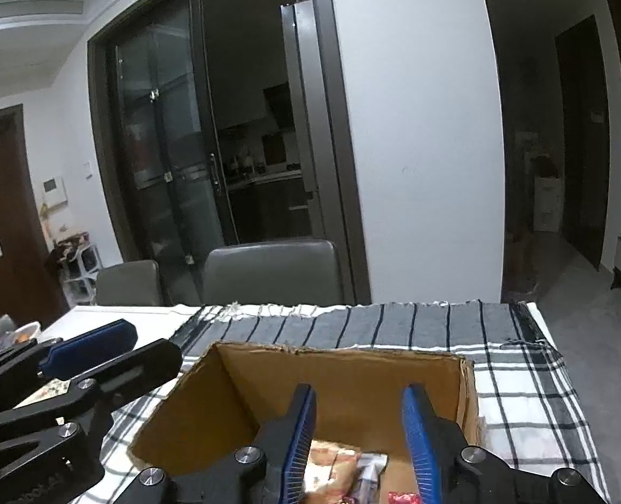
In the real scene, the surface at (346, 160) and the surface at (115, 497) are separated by 128.5 cm, point to point.
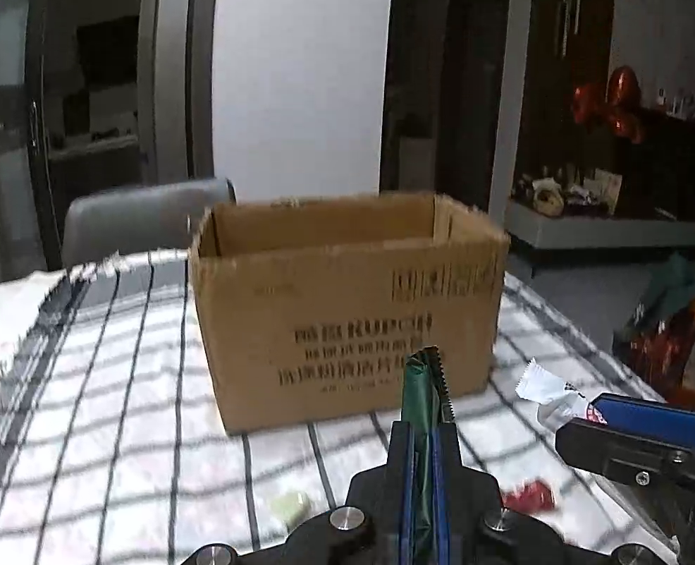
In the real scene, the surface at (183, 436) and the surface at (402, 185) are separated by 350.0 cm, point to point.
